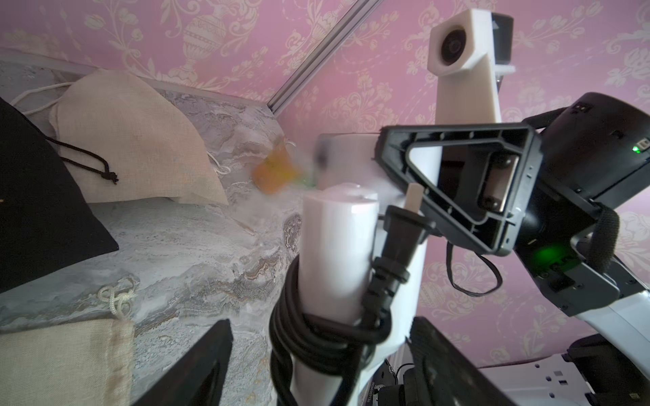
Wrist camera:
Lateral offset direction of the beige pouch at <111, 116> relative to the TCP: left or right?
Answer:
Left, no doubt.
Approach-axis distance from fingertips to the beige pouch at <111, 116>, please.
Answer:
24.4cm ahead.
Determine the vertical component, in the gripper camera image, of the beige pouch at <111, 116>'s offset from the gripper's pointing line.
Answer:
4.5cm up in the tool frame.
